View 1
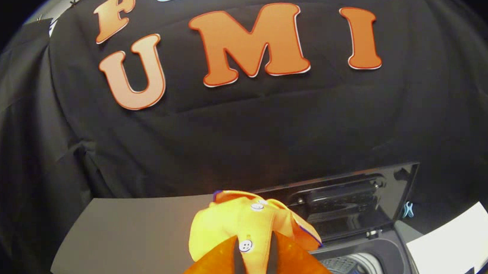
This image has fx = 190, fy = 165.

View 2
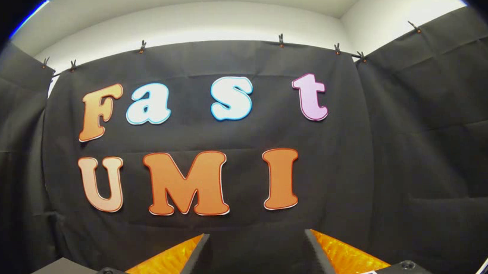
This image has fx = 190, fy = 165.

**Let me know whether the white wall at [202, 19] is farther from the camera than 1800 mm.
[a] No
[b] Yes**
[a] No

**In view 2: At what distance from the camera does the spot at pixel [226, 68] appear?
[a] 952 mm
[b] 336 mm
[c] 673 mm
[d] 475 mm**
[a] 952 mm

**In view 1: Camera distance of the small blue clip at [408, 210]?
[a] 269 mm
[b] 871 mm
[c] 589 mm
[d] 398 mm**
[b] 871 mm

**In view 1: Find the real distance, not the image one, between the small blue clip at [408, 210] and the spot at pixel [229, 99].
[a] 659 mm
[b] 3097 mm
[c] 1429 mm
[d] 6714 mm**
[c] 1429 mm

